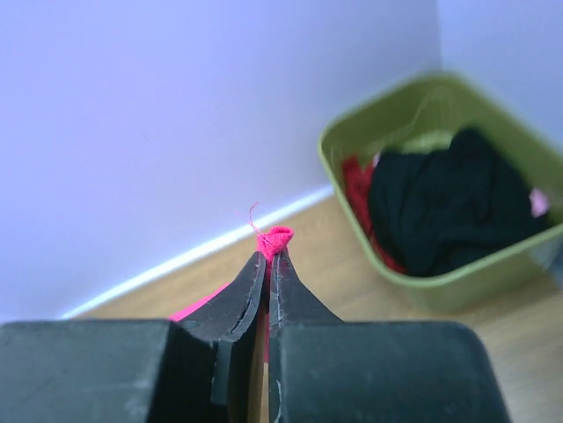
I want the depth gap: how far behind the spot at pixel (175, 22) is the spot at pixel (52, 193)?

Depth difference is 6.4in.

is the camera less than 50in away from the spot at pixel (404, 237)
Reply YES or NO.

YES.

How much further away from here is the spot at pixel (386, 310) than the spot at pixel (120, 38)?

3.1in, approximately.

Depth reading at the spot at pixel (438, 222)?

21.4in.

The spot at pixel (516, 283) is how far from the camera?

Depth: 20.3in.

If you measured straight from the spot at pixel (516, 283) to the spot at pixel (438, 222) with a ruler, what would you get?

5.6in or so.

